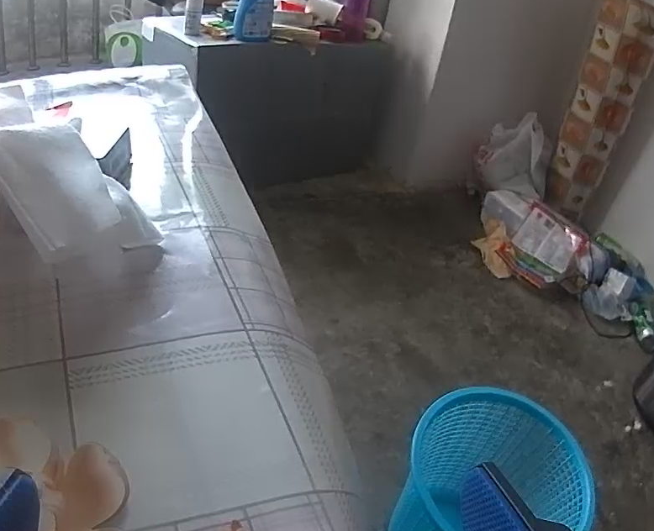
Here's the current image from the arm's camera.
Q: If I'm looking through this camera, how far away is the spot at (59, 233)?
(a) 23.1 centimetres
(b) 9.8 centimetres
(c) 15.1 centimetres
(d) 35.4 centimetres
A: a
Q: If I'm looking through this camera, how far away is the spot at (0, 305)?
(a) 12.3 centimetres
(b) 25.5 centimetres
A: b
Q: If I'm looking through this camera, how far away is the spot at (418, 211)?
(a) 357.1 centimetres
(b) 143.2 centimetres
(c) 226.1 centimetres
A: b
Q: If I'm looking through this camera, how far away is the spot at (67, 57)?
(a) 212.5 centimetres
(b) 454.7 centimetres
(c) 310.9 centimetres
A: a
